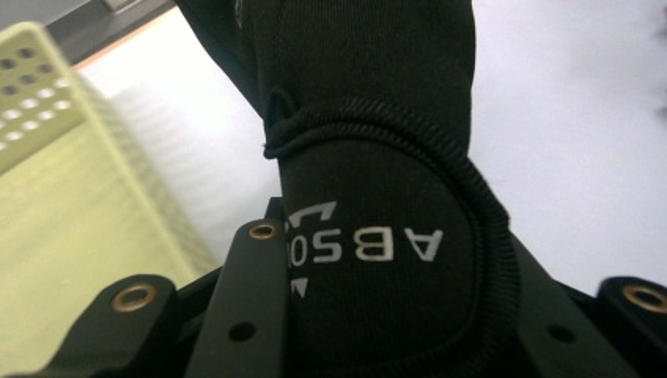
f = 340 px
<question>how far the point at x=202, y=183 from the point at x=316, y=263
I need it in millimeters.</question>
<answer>230 millimeters.</answer>
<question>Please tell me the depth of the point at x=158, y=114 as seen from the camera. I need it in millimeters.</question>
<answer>305 millimeters.</answer>
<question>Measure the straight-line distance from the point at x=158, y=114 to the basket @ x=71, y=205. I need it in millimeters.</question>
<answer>102 millimeters.</answer>
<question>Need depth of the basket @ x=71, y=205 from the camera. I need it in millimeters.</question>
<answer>272 millimeters.</answer>
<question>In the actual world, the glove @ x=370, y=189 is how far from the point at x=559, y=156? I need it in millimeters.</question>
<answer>245 millimeters.</answer>
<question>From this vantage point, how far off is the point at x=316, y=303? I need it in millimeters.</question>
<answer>64 millimeters.</answer>
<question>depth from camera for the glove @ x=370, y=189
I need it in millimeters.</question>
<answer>64 millimeters.</answer>
